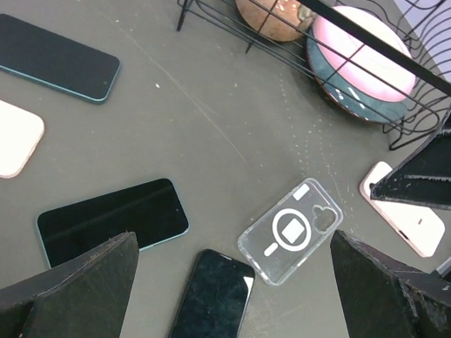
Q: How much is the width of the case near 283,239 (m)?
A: 0.075
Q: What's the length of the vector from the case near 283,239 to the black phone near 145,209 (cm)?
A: 17.5
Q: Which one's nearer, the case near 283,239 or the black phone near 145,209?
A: black phone
